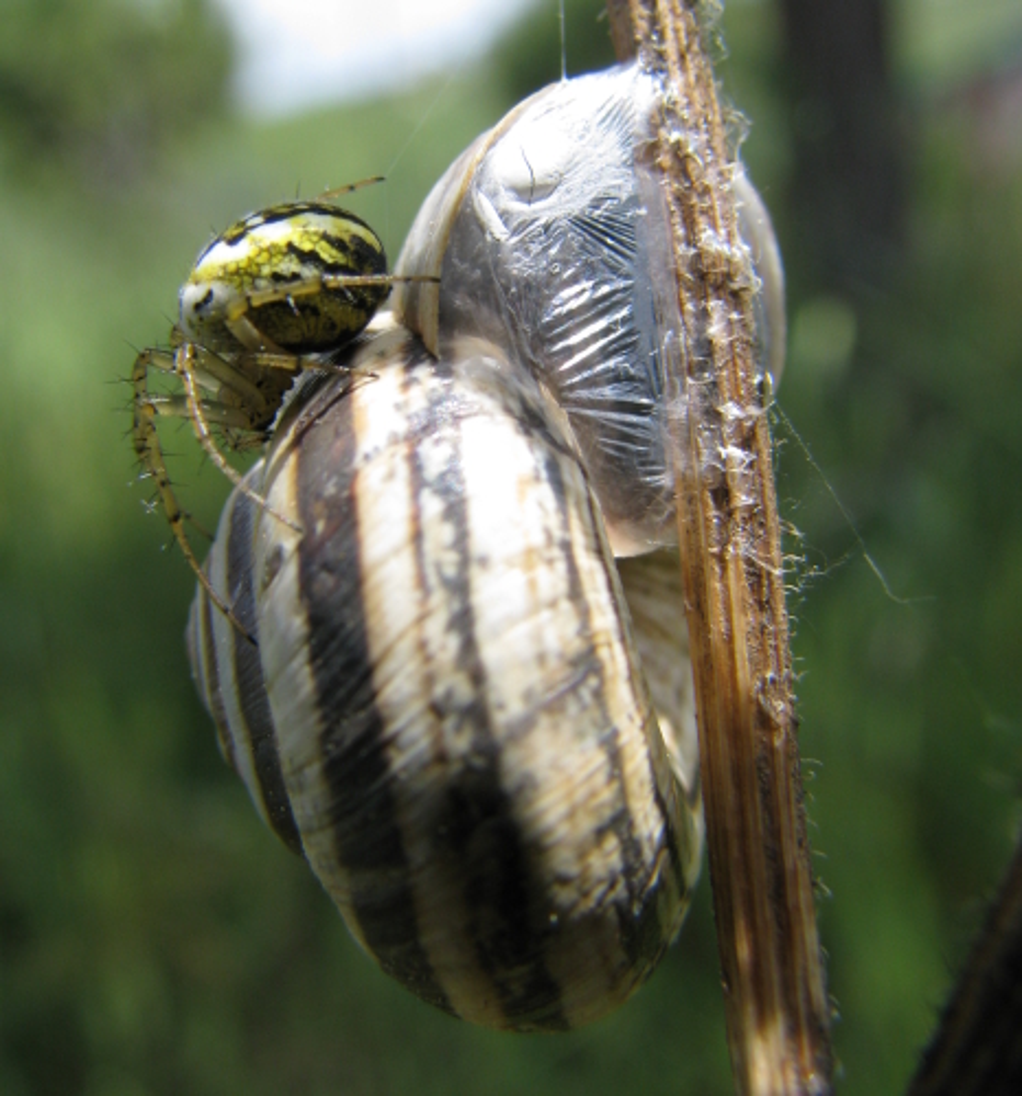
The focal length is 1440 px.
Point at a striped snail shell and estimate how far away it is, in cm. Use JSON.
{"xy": [485, 581], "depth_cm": 2.7}
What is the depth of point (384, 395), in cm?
2.9
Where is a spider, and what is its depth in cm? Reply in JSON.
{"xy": [255, 336], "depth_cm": 3.2}
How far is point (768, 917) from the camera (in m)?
0.028
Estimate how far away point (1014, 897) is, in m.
0.023
